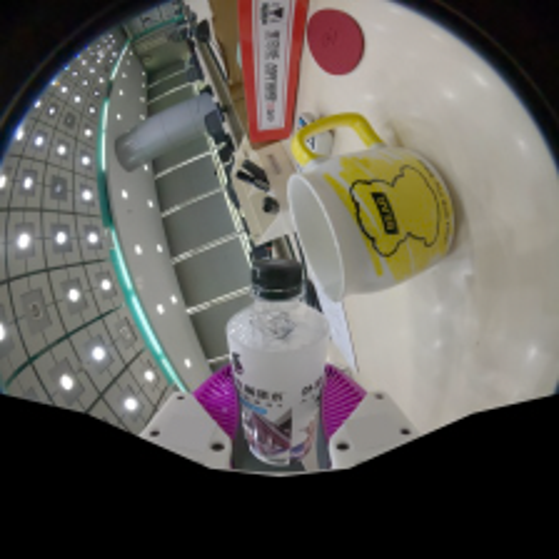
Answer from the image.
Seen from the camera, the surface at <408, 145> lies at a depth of 0.1m.
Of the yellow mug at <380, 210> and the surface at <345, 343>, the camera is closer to the yellow mug at <380, 210>.
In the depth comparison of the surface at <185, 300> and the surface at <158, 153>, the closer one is the surface at <158, 153>.
